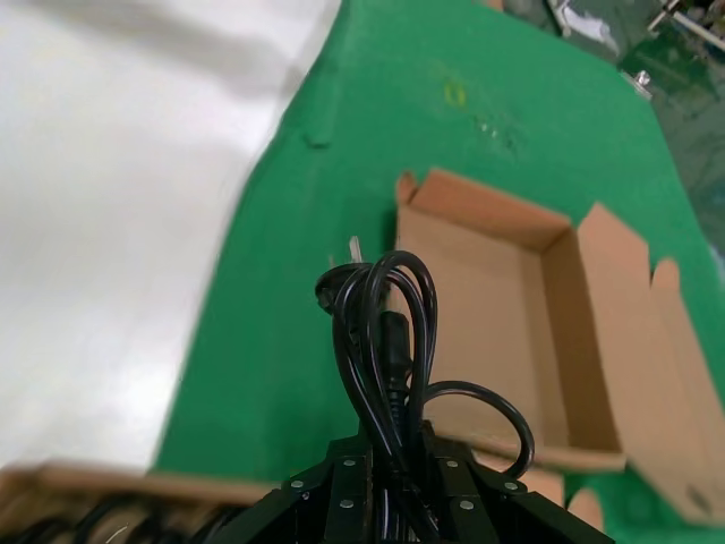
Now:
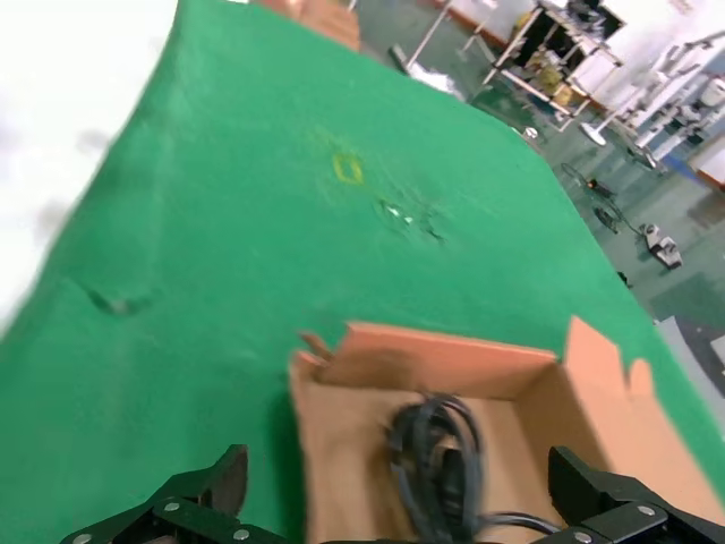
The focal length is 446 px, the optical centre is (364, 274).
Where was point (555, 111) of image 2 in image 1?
out of view
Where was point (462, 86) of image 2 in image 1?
[621, 33]
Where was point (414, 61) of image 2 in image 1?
[565, 6]
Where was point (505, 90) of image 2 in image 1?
[677, 37]
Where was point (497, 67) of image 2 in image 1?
[669, 10]
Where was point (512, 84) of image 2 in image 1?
[686, 31]
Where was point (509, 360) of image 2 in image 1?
[534, 217]
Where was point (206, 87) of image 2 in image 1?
[364, 32]
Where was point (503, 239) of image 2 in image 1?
[574, 159]
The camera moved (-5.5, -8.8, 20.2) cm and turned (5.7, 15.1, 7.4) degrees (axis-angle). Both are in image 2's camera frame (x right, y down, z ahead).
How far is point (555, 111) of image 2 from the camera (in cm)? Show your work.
Match in image 1: out of view, so can't triangulate
Depth by eye ≈ 441.0 cm
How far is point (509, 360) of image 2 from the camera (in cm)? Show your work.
Match in image 1: (534, 217)
Lens distortion: small
Corrected for the turn = (534, 217) rotated by (-5.7, -15.1, -7.4) degrees = (403, 251)
Disparity in y = 251 - 360 = -109 px
Pixels from centre = 251 - 274 = -23 px
Depth = (focal length × move down - pixels from centre × move ahead) / disparity = (446 × (-8.8) - (-23) × 20.2) / (-109) = (-3924.8 - (-464.6)) / (-109) = -3460.2 / (-109) = 31.7 cm
